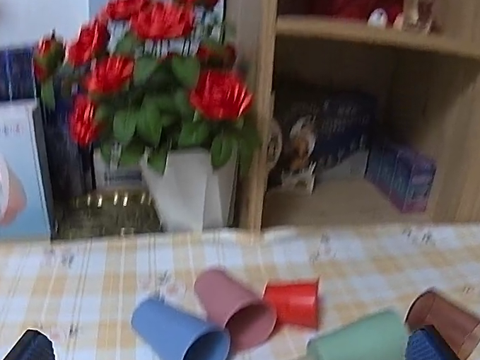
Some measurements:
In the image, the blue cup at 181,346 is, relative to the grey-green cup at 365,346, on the left.
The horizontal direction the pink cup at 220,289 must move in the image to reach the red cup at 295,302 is right.
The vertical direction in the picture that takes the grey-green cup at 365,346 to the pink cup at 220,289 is up.
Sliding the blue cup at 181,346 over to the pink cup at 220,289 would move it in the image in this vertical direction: up.
